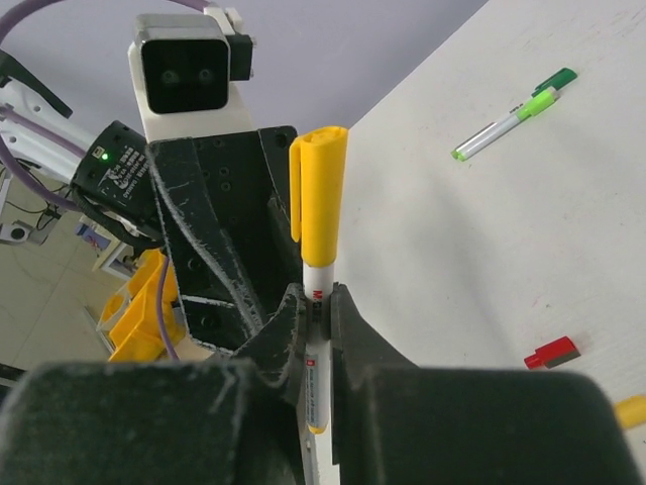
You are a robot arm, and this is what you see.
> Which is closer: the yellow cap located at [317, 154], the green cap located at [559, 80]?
The yellow cap
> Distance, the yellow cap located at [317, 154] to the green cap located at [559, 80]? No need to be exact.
~411 millimeters
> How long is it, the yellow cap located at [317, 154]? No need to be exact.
~40 millimeters
